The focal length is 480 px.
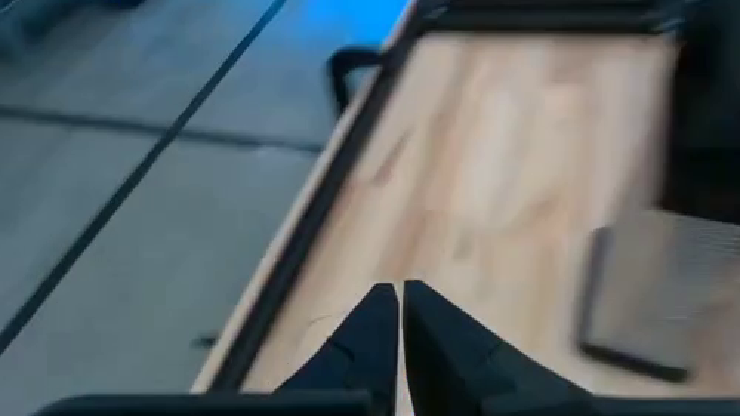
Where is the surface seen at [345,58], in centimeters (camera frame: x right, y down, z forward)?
(-3.3, -19.5, 63.0)

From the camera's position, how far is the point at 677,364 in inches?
13.32

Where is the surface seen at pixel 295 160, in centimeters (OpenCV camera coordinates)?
(-28.9, -18.1, 184.6)

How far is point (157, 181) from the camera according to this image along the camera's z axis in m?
1.943

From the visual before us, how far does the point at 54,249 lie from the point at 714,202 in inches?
82.78

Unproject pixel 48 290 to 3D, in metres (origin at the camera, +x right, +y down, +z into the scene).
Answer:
(-1.152, 0.296, 1.663)

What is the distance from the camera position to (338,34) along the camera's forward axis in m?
2.399

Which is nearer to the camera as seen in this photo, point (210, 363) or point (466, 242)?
point (210, 363)

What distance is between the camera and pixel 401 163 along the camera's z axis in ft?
1.768

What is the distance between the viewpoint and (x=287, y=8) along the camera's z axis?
8.877ft

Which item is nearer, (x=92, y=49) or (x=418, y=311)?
(x=418, y=311)

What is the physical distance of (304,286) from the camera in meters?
0.455

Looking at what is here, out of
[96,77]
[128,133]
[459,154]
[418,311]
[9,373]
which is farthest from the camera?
[96,77]

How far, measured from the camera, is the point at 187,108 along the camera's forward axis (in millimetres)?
2244

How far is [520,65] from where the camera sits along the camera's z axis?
0.610 m

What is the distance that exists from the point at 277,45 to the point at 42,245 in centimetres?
141.7

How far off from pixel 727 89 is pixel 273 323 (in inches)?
14.40

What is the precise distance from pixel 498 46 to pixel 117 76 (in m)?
2.526

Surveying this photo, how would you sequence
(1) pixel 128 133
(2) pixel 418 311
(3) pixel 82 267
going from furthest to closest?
(1) pixel 128 133 > (3) pixel 82 267 > (2) pixel 418 311

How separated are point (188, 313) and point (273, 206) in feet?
1.521

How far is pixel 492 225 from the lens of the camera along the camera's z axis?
46.2cm

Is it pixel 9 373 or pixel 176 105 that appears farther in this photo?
pixel 176 105

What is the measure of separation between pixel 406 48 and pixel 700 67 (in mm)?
476
